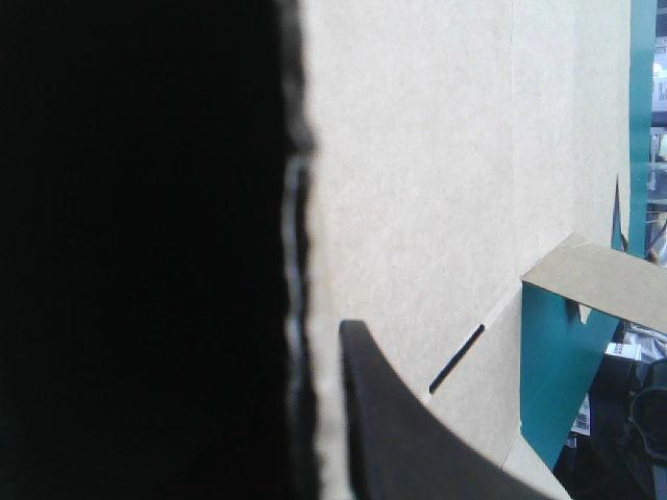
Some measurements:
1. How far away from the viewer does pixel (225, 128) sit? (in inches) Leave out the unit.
4.1
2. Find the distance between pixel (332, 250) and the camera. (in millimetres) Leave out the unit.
136
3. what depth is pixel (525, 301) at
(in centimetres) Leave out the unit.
27.5
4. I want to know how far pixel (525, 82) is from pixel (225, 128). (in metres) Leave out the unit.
0.178
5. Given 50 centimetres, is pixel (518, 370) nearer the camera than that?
Yes
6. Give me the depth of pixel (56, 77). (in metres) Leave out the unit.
0.079
